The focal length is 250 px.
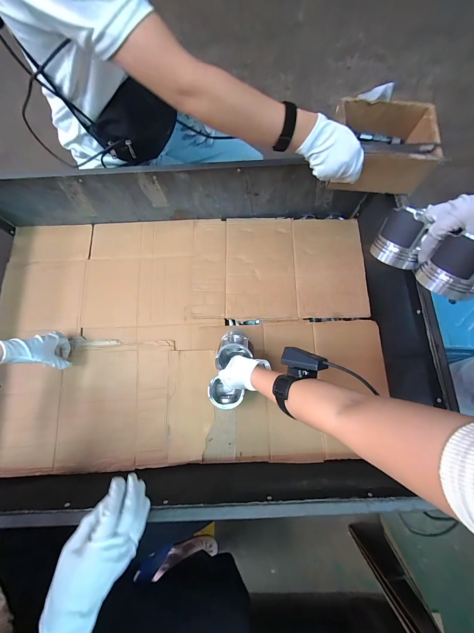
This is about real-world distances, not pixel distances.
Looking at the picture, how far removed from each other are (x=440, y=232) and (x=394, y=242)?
67 millimetres

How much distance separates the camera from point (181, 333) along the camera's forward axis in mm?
700

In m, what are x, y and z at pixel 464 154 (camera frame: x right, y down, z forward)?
(1.460, -1.035, 1.598)

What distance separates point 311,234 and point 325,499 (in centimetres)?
66.4

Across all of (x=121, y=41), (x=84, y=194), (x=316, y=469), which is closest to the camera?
(x=121, y=41)

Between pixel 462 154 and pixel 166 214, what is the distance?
1.995 metres

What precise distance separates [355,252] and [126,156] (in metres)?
0.674

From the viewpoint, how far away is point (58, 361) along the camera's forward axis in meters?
0.602

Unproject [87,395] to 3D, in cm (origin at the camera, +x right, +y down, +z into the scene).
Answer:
(-39.6, 20.7, 65.8)

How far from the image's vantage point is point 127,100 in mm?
524

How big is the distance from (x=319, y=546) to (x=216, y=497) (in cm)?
96.2

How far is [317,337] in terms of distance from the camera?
2.262ft

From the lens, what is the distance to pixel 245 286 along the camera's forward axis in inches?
28.66

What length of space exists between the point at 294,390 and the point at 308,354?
0.066m

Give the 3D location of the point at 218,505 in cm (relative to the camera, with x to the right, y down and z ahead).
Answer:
(-3.3, 33.2, 43.8)

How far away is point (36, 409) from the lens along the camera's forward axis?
656 mm

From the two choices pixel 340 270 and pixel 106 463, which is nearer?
pixel 106 463

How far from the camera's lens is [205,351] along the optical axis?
67.8cm

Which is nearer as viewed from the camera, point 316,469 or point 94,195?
point 316,469

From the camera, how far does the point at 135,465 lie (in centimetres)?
61.9

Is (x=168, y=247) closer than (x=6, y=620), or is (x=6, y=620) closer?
(x=6, y=620)

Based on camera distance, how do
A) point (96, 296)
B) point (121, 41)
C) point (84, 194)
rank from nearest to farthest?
point (121, 41) → point (84, 194) → point (96, 296)

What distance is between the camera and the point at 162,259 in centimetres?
75.9
